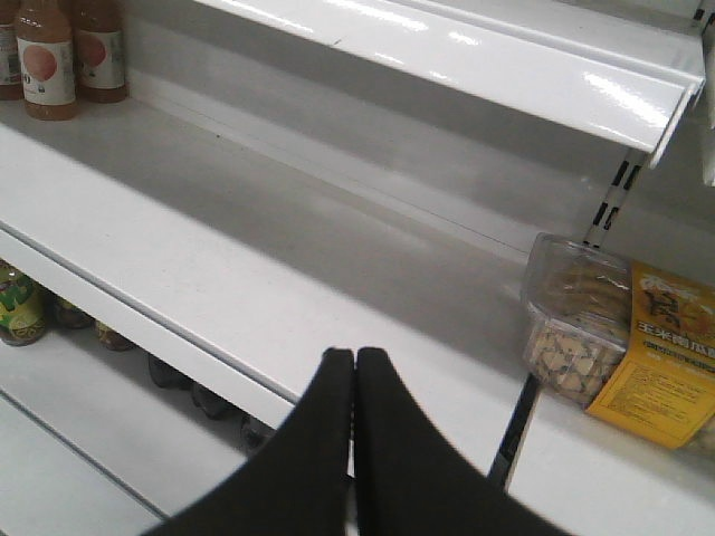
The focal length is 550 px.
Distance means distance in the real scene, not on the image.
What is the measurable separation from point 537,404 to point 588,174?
25.8cm

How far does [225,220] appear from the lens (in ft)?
2.086

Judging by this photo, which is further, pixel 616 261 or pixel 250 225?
pixel 250 225

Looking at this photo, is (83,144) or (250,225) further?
(83,144)

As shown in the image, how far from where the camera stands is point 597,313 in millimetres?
447

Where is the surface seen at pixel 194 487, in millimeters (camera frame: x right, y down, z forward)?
(-196, 285, 670)

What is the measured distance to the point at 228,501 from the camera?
0.210 ft

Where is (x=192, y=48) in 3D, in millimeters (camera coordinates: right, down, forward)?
(-233, -286, 786)

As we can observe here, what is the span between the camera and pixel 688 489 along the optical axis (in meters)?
0.421

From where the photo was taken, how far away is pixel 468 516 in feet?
0.203

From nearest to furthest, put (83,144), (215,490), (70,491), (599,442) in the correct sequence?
(215,490) < (599,442) < (70,491) < (83,144)

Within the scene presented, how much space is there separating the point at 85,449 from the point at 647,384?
637 millimetres

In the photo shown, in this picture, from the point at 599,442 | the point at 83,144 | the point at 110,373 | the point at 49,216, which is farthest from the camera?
the point at 110,373

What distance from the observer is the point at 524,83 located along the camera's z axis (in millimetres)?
244

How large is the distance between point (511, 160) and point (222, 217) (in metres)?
0.335

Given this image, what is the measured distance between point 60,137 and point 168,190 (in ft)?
0.616

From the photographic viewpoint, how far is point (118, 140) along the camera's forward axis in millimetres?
757

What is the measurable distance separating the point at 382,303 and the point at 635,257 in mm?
280

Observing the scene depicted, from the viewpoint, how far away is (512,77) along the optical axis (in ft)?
0.807

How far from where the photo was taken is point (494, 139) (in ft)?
2.041

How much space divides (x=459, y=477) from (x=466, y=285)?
1.799 ft

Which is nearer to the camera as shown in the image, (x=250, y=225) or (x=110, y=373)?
(x=250, y=225)

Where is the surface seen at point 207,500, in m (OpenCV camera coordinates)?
(-0.017, 0.029, 0.065)
